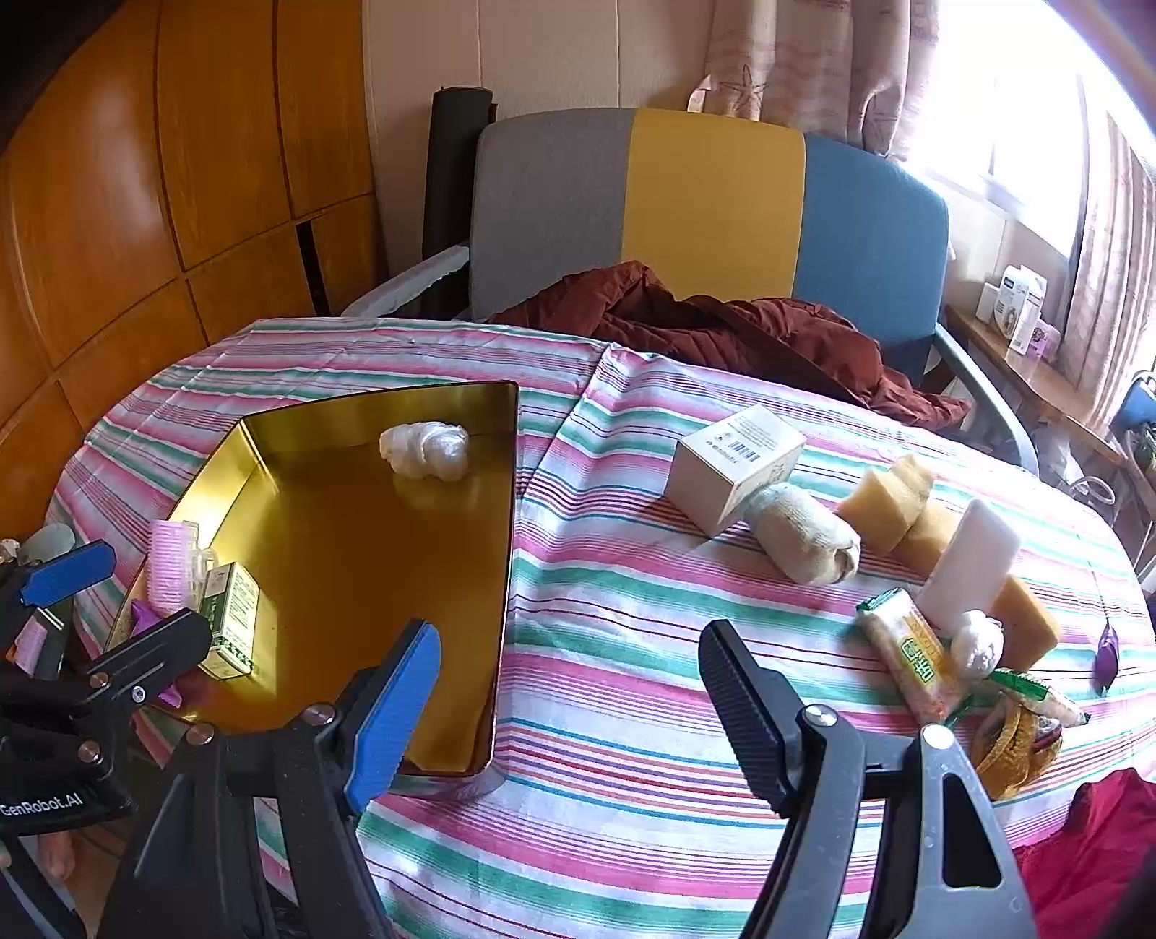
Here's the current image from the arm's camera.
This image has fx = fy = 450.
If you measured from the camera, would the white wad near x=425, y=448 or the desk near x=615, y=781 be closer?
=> The desk
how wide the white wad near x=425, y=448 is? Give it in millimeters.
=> 42 mm
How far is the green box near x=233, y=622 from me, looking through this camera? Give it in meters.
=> 0.207 m
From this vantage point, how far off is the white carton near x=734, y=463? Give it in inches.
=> 10.5 in
